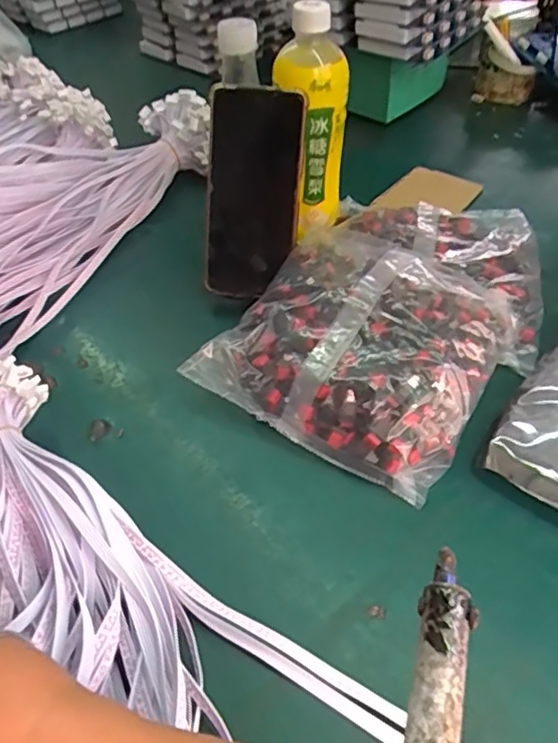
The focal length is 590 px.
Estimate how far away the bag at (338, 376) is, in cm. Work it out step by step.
Opposite edges: (519, 209), (319, 456)
True size parallel to the image plane: about 25.9 cm
Size in pixels = sqrt((519 - 319)^2 + (456 - 209)^2) = 318 px
Distance from the camera = focal length * true size / size in pixels = 590 * 25.9 / 318 = 48.1 cm
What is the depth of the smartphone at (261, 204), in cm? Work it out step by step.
Opposite edges: (257, 86), (250, 298)
True size parallel to the image plane: about 17.9 cm
Size in pixels = sqrt((257 - 250)^2 + (298 - 86)^2) = 212 px
Distance from the camera = focal length * true size / size in pixels = 590 * 17.9 / 212 = 49.8 cm
